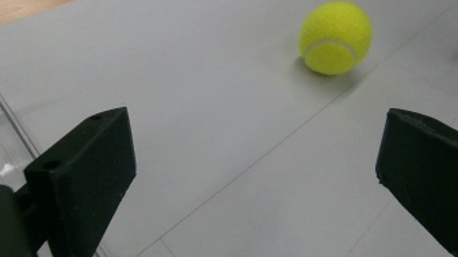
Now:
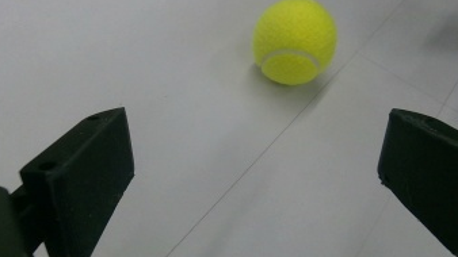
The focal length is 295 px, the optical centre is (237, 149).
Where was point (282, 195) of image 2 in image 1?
[317, 158]
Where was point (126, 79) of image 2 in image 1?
[191, 59]
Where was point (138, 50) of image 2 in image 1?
[201, 39]
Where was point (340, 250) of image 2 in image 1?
[367, 206]
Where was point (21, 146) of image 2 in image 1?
[106, 99]
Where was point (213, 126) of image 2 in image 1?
[261, 100]
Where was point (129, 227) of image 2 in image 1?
[189, 166]
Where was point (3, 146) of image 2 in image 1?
[92, 97]
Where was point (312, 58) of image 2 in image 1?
[350, 49]
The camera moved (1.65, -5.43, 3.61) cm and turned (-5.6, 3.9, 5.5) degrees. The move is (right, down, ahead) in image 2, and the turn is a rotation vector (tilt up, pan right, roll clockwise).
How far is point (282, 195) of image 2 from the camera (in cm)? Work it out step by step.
In image 1: (317, 158)
Lens distortion: small
Corrected for the turn = (317, 158) rotated by (5.6, -3.9, -5.5) degrees = (295, 123)
Shift in y = 123 - 195 = -72 px
Pixels from centre = 123 - 149 = -26 px
Depth = (focal length * move down - pixels from centre * move ahead) / shift = (295 * (-5.43) - (-26) * 3.61) / (-72) = (-1601.85 - (-93.86)) / (-72) = -1507.99 / (-72) = 20.9 cm
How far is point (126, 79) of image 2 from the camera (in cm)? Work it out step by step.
In image 1: (191, 59)
Lens distortion: small
Corrected for the turn = (191, 59) rotated by (5.6, -3.9, -5.5) degrees = (158, 31)
Shift in y = 31 - 79 = -48 px
Pixels from centre = 31 - 149 = -118 px
Depth = (focal length * move down - pixels from centre * move ahead) / shift = (295 * (-5.43) - (-118) * 3.61) / (-48) = (-1601.85 - (-425.98)) / (-48) = -1175.87 / (-48) = 24.5 cm
